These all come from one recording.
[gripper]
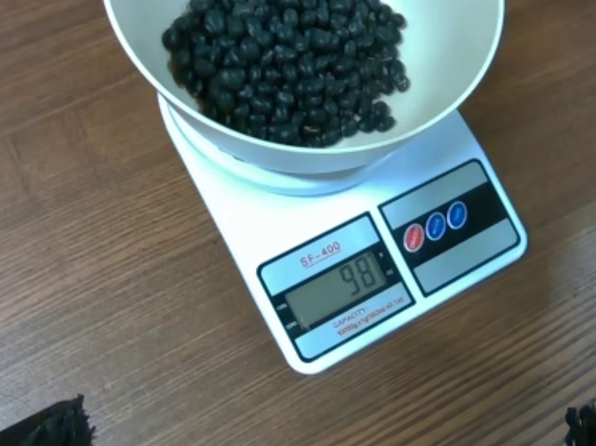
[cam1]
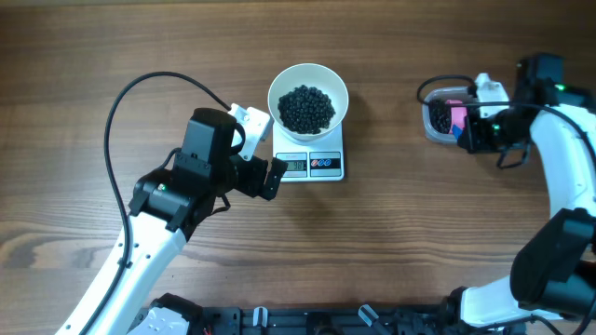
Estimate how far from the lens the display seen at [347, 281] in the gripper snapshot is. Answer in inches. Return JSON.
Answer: {"estimate_in": 10.6}
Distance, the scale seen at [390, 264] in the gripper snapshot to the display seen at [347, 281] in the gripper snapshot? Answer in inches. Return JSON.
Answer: {"estimate_in": 1.0}
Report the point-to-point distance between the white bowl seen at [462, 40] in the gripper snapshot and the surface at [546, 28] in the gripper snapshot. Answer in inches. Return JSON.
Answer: {"estimate_in": 5.9}
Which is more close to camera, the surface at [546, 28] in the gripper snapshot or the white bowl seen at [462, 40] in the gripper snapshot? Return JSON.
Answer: {"estimate": "white bowl seen at [462, 40] in the gripper snapshot"}
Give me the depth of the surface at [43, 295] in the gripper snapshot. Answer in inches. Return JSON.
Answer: {"estimate_in": 10.9}
